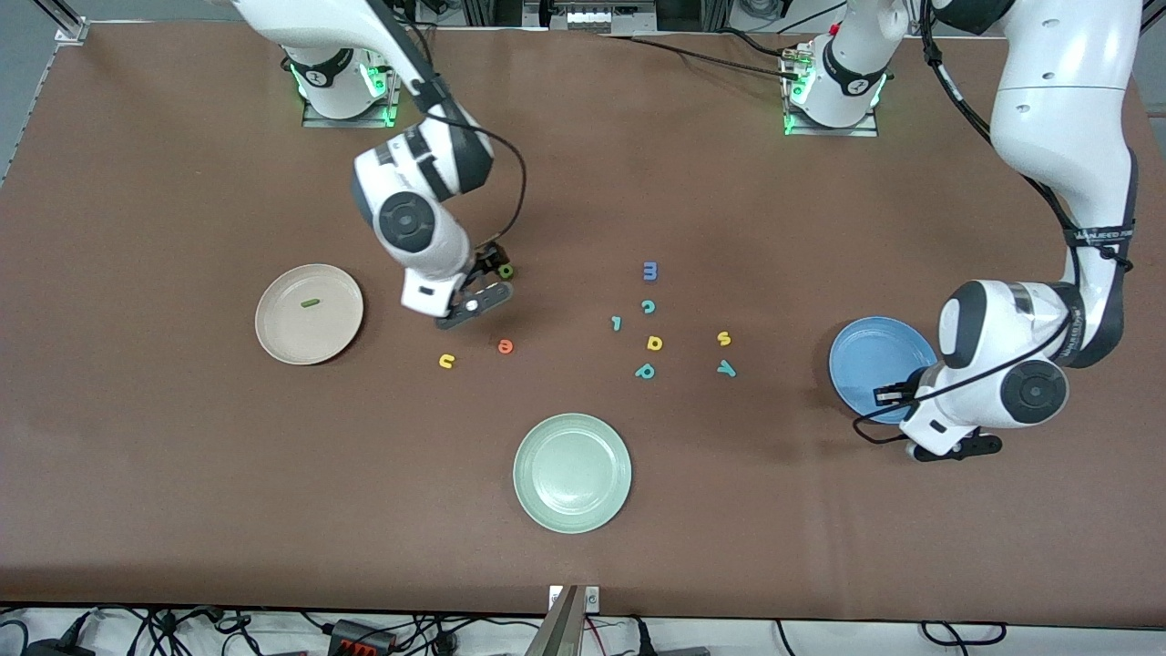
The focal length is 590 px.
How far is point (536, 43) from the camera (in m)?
1.32
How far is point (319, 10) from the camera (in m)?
0.63
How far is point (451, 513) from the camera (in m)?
1.01
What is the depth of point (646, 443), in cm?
104.8
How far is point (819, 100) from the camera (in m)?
1.22
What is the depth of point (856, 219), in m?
1.19
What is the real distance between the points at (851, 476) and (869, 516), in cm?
6.8
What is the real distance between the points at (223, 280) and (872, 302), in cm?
124.8
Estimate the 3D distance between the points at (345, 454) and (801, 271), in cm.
91.1
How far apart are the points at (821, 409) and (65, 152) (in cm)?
160.4
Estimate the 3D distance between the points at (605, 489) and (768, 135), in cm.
80.5
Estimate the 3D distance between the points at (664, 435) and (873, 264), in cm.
53.5
